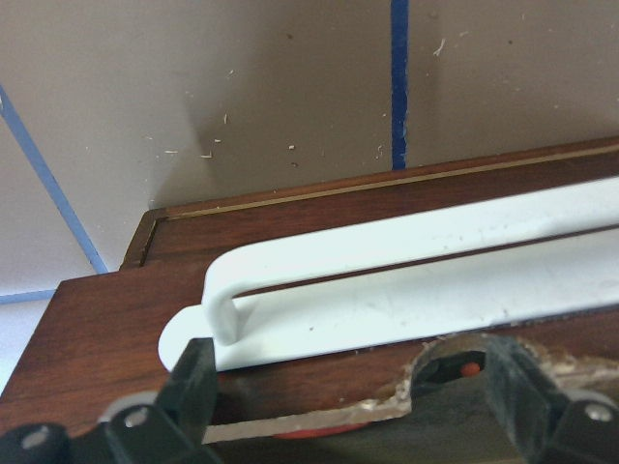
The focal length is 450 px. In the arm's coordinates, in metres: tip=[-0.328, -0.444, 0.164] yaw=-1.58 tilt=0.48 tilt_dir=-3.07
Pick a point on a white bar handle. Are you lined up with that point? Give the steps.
White bar handle: pixel (583, 207)
Where the gripper would land: (326, 125)
Offset right in the picture ≈ 0.091 m
Offset up in the picture ≈ 0.029 m (as if seen from straight overhead; perspective puts the point's pixel below the landing spot)
Picture right, in the arm's axes = (cos(yaw), sin(yaw)) = (cos(-1.58), sin(-1.58)) = (-0.009, -1.000)
Picture up, in the arm's axes = (-sin(yaw), cos(yaw)) = (1.000, -0.009)
Move = offset right · picture right + offset up · picture up = 0.091 · (-0.009, -1.000) + 0.029 · (1.000, -0.009) = (0.028, -0.091) m
Target = tip + move = (-0.328, -0.444) + (0.028, -0.091) = (-0.300, -0.535) m
Distance to move = √(0.028² + (-0.091)²) = 0.095 m
Lined up (within 0.02 m)? 0.095 ≥ 0.02, so no
